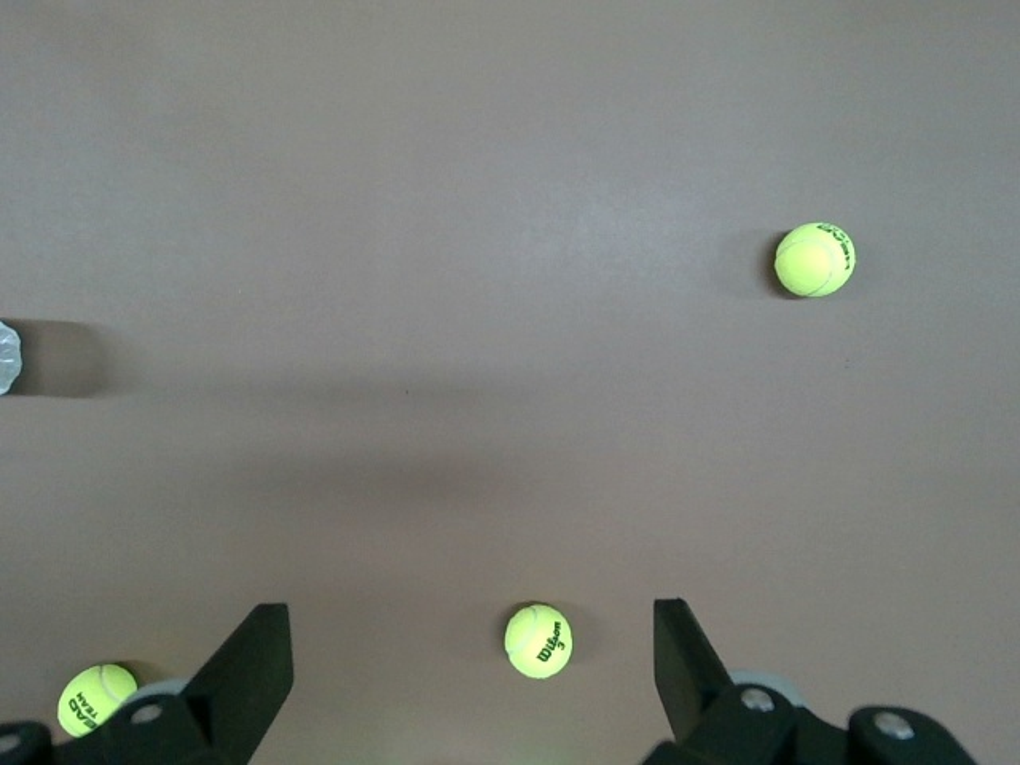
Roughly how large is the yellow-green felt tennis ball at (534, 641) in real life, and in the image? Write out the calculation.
Physical size ≈ 6.6 cm
Edge pixels: (504, 641), (571, 641)
Size in the image = 571 − 504 = 67 px
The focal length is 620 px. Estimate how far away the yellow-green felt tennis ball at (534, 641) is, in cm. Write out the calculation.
Distance = focal length × physical size ÷ size in the image = 620 × 6.6 ÷ 67 = 61.1 cm
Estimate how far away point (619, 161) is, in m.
0.578
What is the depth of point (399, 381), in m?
0.613
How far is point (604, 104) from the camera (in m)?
0.571
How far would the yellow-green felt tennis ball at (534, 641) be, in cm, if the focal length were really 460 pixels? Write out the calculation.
Distance = focal length × physical size ÷ size in the image = 460 × 6.6 ÷ 67 = 45.3 cm
